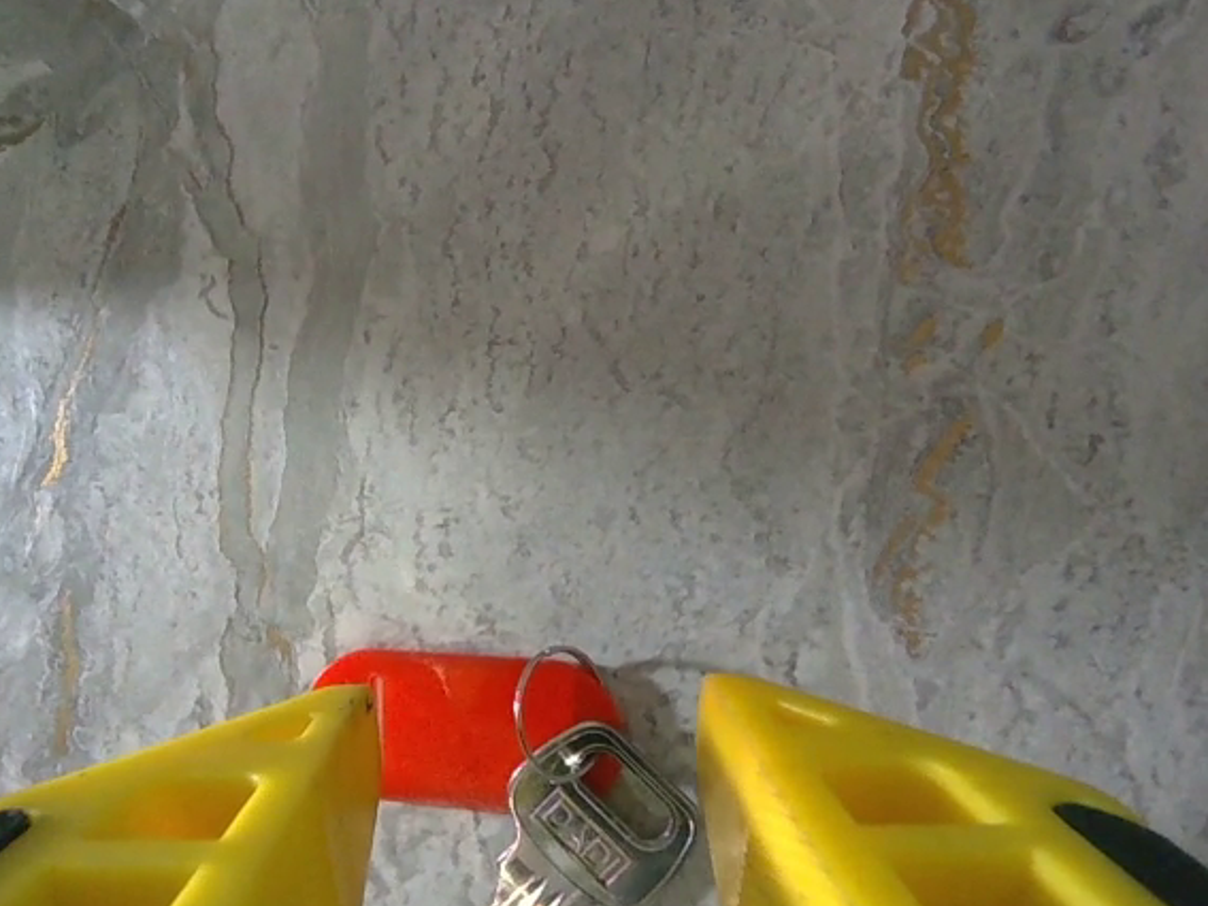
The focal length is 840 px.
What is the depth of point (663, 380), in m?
0.126
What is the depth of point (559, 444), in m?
0.128
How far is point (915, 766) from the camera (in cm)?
7.1
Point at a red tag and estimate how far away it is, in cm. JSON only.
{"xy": [448, 734], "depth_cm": 12.0}
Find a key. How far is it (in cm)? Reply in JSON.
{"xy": [576, 851], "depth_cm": 11.7}
